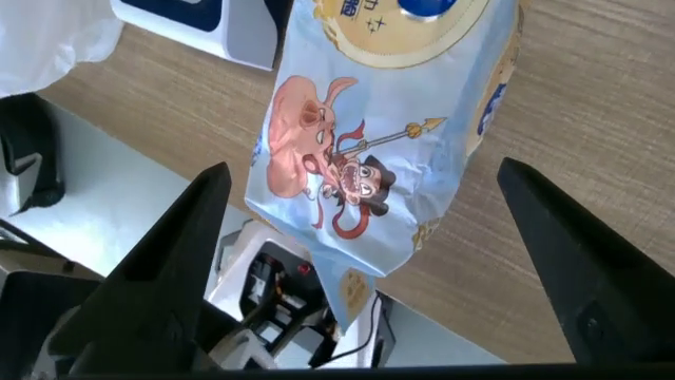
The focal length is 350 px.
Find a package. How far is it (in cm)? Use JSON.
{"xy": [392, 79], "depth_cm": 11.0}
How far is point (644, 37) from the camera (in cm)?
16.0
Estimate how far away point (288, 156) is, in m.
0.132
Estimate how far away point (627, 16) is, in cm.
16.1
